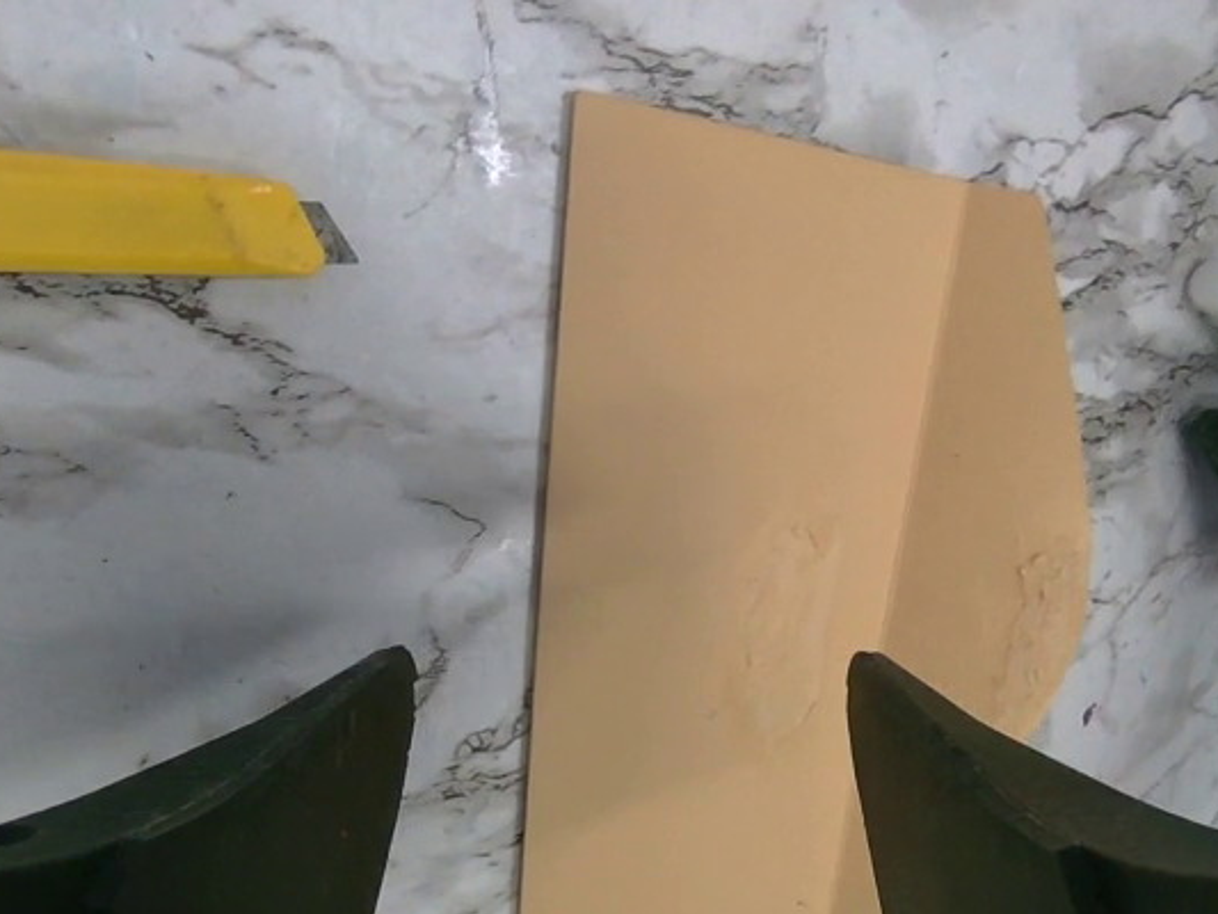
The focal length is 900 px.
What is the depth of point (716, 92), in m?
0.173
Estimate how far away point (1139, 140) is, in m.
0.252
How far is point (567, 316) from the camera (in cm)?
16.9
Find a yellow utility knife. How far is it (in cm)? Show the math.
Location: (14, 211)
Opposite edges: (138, 274), (146, 164)
Size in pixels = sqrt((146 - 138)^2 + (274 - 164)^2) = 110 px
True size ≈ 1.5 cm
Depth = focal length * true size / size in pixels = 900 * 1.5 / 110 = 12.3 cm
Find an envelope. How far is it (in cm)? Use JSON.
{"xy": [816, 462], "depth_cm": 21.8}
